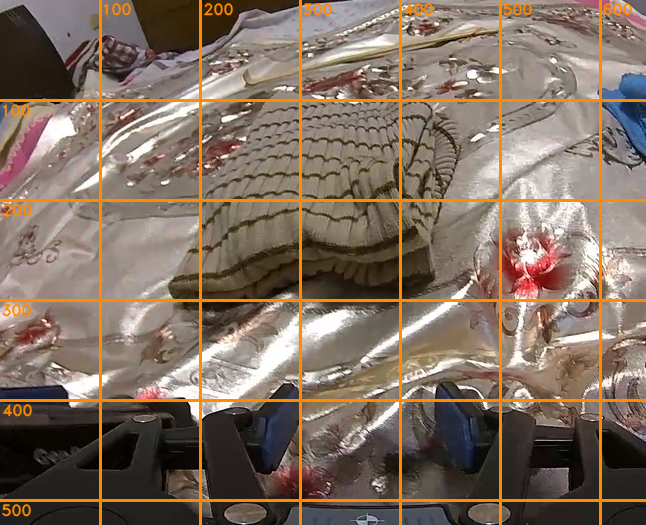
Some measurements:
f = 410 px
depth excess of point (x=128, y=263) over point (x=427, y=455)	192 mm
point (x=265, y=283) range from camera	260 mm
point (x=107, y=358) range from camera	268 mm
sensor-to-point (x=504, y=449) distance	71 mm
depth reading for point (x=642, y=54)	460 mm
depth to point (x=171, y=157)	519 mm
